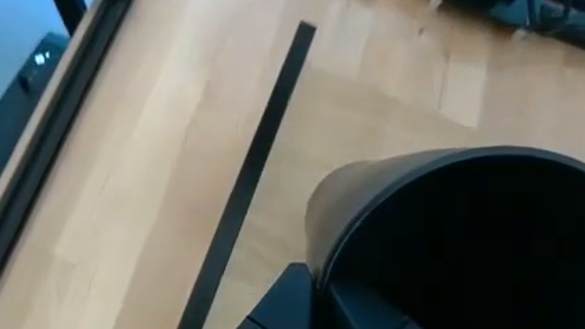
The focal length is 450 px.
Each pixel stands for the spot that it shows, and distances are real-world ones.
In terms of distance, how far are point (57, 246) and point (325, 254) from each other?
346 mm

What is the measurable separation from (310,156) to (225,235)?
8.2 centimetres

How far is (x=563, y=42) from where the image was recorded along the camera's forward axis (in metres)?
0.555

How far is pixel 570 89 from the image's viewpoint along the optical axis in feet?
1.750

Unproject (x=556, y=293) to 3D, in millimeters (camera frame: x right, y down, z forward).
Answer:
(72, 35, 123)

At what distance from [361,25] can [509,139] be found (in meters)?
0.201

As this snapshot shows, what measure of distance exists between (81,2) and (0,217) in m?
0.241

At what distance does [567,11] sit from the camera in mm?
530

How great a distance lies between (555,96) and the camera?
0.526m

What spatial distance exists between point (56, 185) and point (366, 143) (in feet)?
0.893

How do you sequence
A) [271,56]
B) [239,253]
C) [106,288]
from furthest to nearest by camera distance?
1. [271,56]
2. [106,288]
3. [239,253]

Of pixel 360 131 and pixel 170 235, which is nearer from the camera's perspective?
pixel 360 131

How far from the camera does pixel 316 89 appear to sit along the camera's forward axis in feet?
1.010

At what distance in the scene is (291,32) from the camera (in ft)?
1.614

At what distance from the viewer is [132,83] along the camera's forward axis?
0.436 metres

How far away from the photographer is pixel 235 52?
0.471 m

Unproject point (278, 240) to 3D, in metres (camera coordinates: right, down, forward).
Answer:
(-0.009, 0.046, 0.268)

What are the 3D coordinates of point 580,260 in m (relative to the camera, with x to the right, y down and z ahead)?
(0.074, 0.025, 0.117)

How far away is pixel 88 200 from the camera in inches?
15.23

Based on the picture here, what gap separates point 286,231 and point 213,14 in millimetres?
300

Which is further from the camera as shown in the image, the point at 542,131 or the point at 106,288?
the point at 542,131

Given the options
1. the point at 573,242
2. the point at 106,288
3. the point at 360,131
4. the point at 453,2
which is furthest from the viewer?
the point at 453,2
